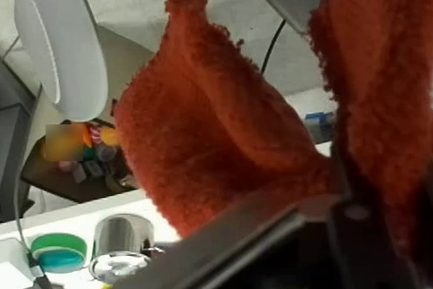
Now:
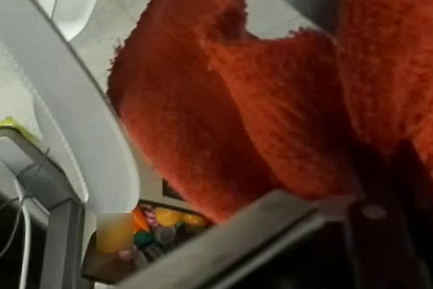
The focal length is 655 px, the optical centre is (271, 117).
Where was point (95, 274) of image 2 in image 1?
[34, 179]
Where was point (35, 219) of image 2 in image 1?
out of view
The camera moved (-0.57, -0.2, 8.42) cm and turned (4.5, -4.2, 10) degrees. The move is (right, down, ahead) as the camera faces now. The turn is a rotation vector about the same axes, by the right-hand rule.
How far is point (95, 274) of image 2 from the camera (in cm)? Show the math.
Same point in image 1: (34, 179)
Lens distortion: small
Without the rotation = (34, 179) rotated by (-4.5, 4.2, -10) degrees = (103, 265)
Parallax in y = 265 - 274 = -9 px, too small to triangulate
Estimated depth: about 137.4 cm
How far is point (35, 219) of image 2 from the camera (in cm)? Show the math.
Same point in image 1: out of view, so can't triangulate
Estimated depth: about 152.7 cm
